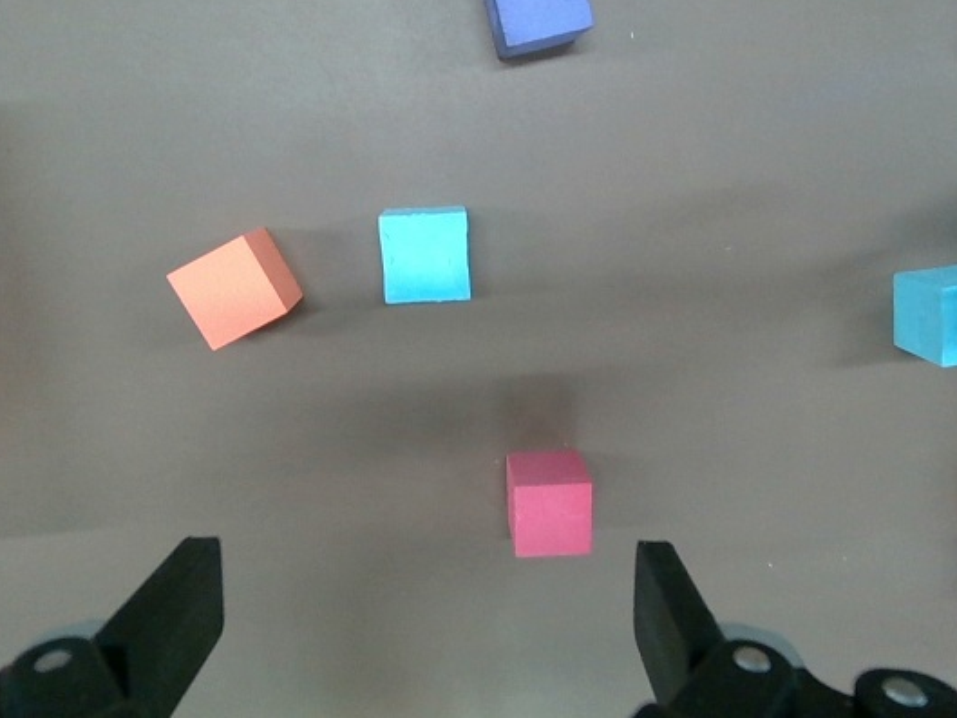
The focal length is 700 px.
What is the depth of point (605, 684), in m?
0.624
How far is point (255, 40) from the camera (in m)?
0.495
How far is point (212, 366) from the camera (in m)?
0.541
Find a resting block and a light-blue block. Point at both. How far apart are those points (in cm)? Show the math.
Resting block: pixel (236, 288), depth ≈ 46.7 cm
Light-blue block: pixel (943, 324), depth ≈ 51.3 cm
Offset in the image plane ≈ 50.6 cm
Depth offset = 51.3 - 46.7 = 4.6 cm
Straight-line distance = √(offset in the image plane² + depth offset²) = √(50.6² + 4.6²) = 50.8 cm
